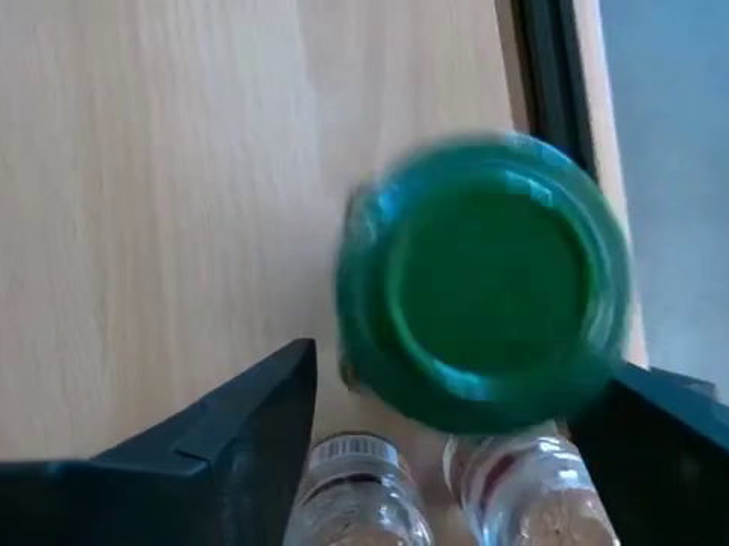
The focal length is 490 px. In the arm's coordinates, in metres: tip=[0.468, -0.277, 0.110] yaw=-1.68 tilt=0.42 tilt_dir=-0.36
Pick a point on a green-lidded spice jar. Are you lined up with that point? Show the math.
Green-lidded spice jar: pixel (483, 288)
Spot straight below the gripper: (440, 357)
Error right in the picture ~ -0.003 m
Error up in the picture ~ 0.014 m
Picture right, in the arm's axes = (cos(yaw), sin(yaw)) = (cos(-1.68), sin(-1.68)) = (-0.109, -0.994)
Picture up, in the arm's axes = (-sin(yaw), cos(yaw)) = (0.994, -0.109)
Move = error right * picture right + error up * picture up = -0.003 * (-0.109, -0.994) + 0.014 * (0.994, -0.109) = (0.014, 0.001) m
New position = tip + move = (0.468, -0.277) + (0.014, 0.001) = (0.482, -0.276) m
Distance to move = sqrt(0.014**2 + 0.001**2) = 0.014 m
Lined up (within 0.02 m)? 0.014 < 0.02, so yes
